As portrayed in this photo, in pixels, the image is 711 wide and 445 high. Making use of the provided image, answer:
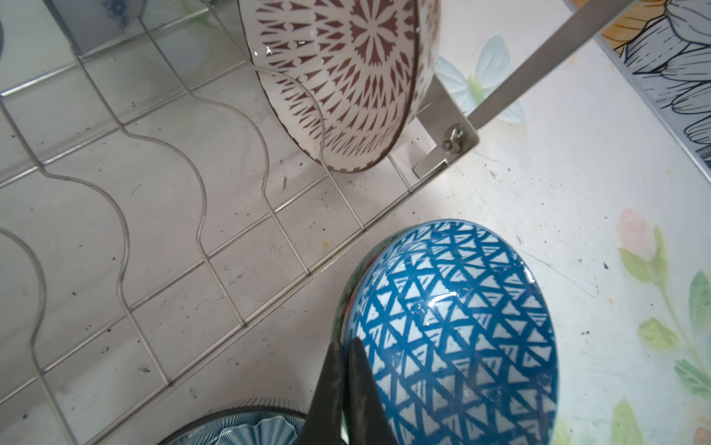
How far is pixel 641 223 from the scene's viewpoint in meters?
0.232

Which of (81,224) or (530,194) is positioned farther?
(530,194)

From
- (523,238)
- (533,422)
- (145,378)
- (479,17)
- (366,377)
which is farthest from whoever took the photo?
(479,17)

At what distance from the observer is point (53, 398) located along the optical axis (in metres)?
0.137

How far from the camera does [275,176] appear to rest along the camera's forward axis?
181 mm

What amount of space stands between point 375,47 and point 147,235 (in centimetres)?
17.5

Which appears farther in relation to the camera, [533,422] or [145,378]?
[145,378]

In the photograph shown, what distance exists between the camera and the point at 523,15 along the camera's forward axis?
0.837 ft

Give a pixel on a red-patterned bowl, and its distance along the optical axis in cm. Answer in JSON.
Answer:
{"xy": [346, 77], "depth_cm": 15.4}

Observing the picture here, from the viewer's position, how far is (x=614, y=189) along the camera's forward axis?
0.234 metres

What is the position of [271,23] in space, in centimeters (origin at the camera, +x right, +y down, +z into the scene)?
(-4.2, -10.1, 14.1)

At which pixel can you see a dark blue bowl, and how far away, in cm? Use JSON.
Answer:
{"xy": [246, 427], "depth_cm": 13.0}

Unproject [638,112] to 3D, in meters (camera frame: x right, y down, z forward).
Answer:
(0.304, -0.099, 0.258)

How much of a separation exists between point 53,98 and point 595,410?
0.441 m

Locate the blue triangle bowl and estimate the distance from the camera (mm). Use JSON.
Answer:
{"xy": [454, 327], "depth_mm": 149}

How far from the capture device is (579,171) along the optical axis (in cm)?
23.0

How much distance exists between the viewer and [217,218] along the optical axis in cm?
16.9

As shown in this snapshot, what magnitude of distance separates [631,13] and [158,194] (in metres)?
0.531

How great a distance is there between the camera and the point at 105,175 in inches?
6.37

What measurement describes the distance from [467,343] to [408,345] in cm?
3.6
